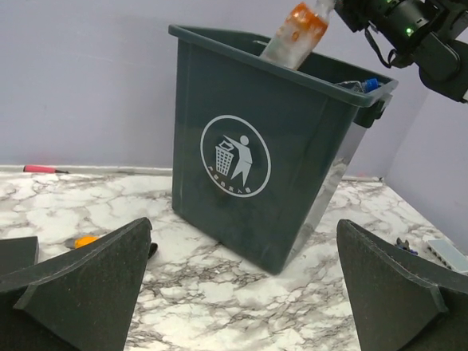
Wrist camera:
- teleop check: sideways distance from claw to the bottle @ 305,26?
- Right 75 mm
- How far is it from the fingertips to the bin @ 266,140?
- 303 mm
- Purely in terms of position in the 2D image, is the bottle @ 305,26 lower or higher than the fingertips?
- Higher
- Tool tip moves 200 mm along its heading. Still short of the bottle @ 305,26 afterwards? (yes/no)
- Yes
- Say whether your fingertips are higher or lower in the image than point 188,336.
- Higher
